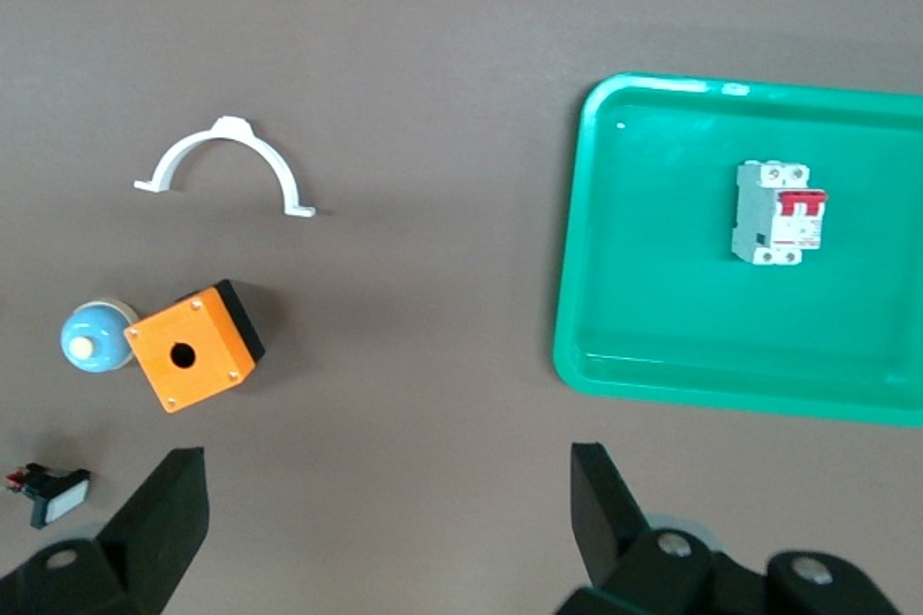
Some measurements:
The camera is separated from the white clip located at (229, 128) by 20.4 in.
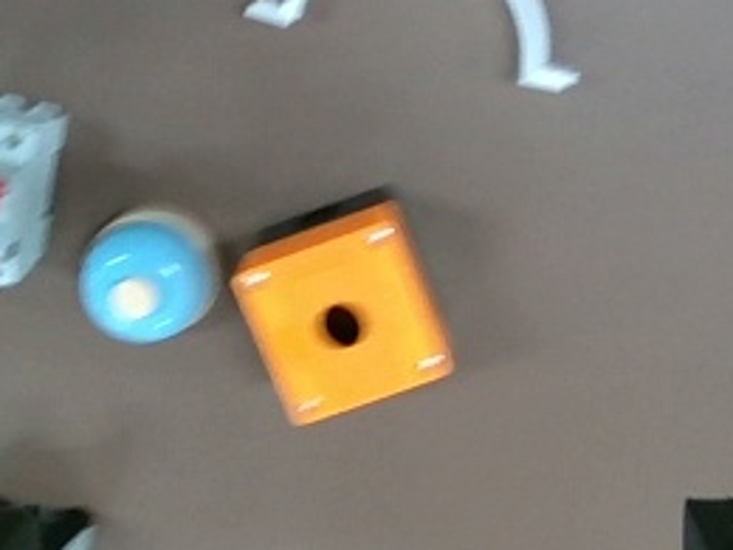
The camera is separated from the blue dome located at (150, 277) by 20.0 in.
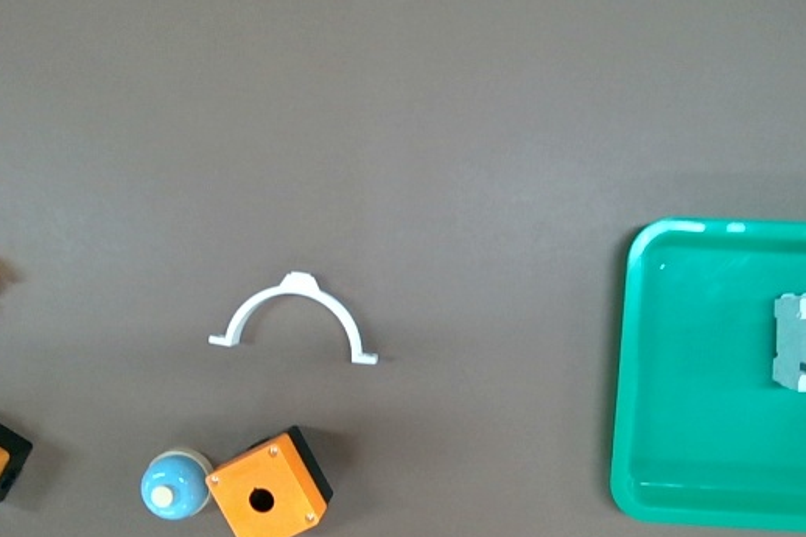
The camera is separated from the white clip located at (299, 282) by 21.0 in.
